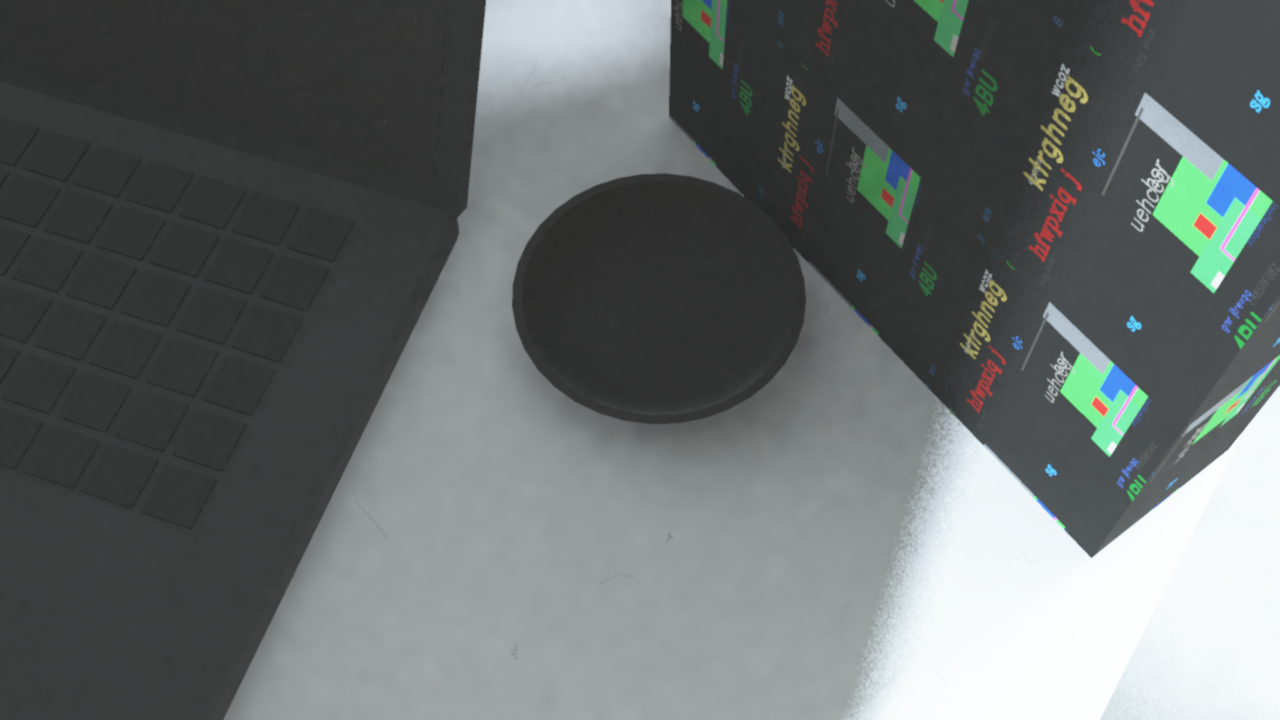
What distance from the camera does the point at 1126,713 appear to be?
103.3cm

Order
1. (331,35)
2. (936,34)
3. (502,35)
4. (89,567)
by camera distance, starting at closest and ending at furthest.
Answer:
(936,34), (89,567), (331,35), (502,35)

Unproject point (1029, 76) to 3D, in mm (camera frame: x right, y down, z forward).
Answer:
(86, -63, 327)

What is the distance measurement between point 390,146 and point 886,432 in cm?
17.8

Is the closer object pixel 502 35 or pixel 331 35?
pixel 331 35

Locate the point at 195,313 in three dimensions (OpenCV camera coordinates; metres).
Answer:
(-0.136, -0.014, 0.452)

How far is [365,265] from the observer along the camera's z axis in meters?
0.461

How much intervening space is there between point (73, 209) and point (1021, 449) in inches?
11.93

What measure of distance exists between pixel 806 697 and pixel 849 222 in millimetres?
137

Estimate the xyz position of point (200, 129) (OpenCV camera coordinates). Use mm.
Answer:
(-144, -75, 483)

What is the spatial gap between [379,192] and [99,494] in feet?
0.419

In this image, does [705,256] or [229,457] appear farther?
[705,256]

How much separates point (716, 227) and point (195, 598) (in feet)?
0.630

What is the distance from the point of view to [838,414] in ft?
1.471

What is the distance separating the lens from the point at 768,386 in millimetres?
453

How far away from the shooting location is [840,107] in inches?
15.87

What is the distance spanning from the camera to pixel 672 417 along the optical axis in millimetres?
425

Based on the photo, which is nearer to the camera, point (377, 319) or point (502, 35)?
point (377, 319)

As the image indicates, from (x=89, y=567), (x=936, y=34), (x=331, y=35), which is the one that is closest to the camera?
(x=936, y=34)

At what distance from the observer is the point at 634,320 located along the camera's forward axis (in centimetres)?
46.0

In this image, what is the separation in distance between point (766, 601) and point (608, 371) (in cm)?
8.6

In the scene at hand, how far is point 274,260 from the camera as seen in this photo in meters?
0.462

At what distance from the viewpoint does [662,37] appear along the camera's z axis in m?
0.521
